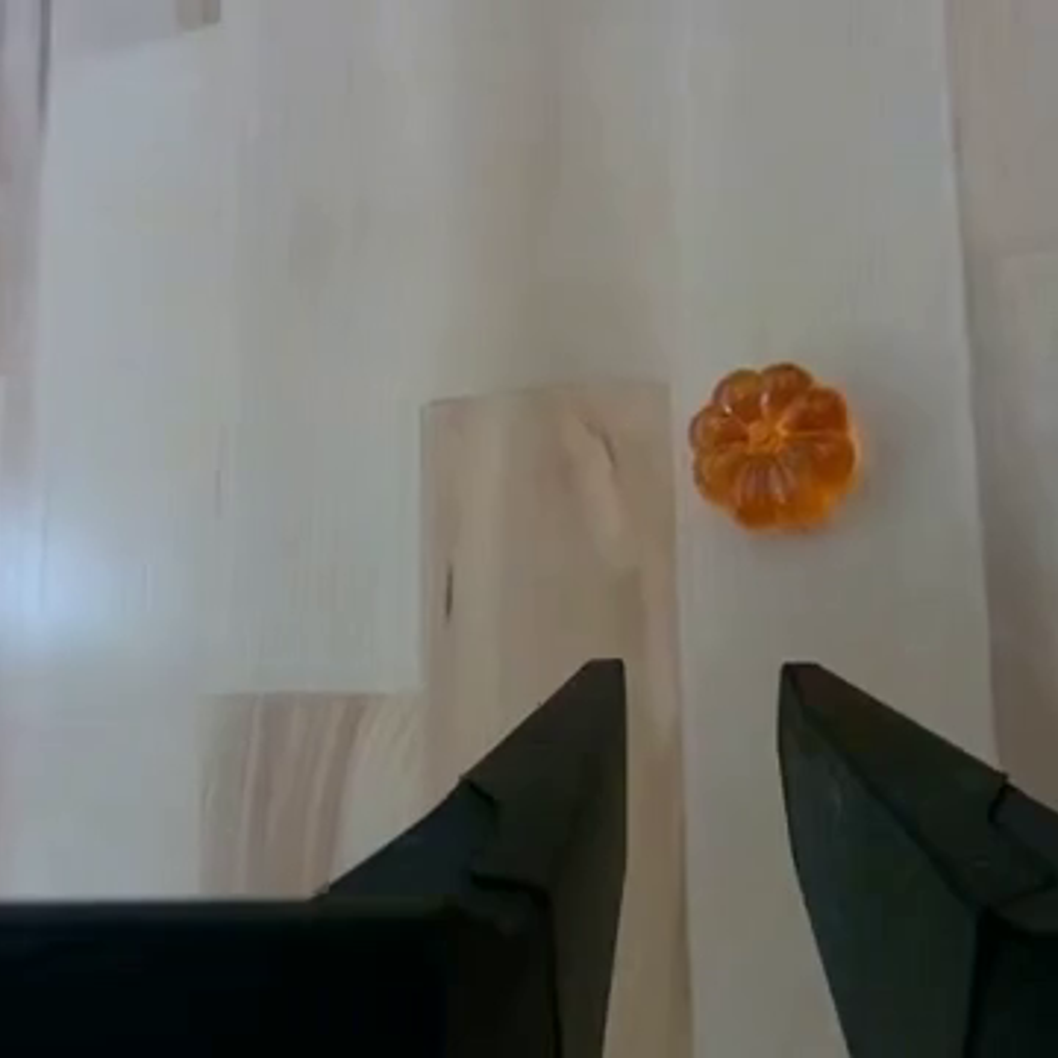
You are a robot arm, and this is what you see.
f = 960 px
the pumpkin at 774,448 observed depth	13.2 centimetres
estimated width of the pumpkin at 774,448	2.3 centimetres
